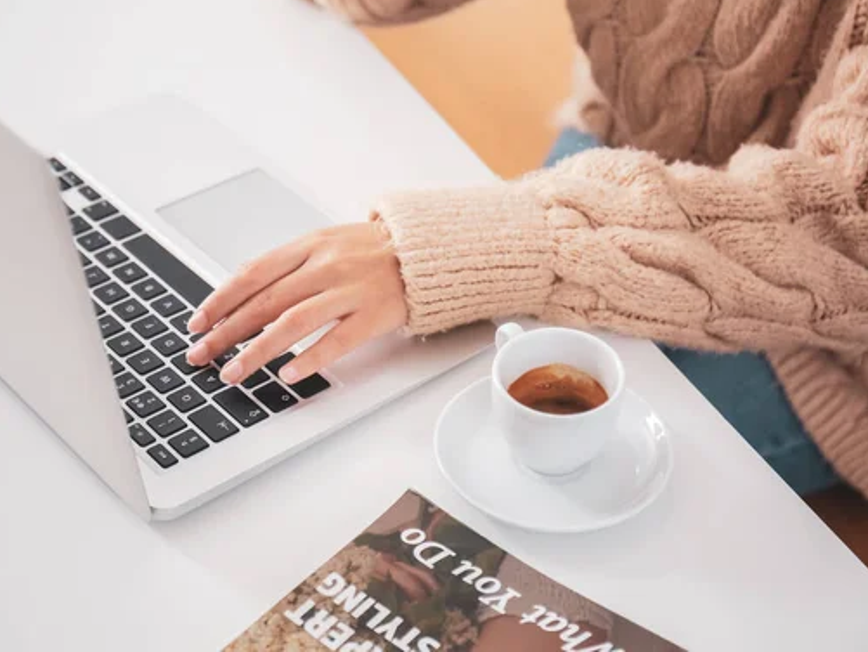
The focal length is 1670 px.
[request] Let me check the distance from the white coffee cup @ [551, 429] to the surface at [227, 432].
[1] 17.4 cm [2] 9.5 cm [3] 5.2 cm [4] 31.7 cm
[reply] 1
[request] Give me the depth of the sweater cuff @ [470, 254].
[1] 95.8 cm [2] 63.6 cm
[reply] 1
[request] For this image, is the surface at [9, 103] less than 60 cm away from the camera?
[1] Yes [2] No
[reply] 2
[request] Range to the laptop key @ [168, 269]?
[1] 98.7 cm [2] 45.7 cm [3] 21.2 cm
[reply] 1
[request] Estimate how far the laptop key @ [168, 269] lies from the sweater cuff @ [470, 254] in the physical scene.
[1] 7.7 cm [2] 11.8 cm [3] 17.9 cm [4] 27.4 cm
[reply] 3
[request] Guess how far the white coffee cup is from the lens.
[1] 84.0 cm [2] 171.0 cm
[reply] 1
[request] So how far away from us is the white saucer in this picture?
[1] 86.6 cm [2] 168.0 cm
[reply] 1
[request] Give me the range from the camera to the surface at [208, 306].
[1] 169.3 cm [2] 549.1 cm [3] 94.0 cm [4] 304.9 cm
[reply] 3
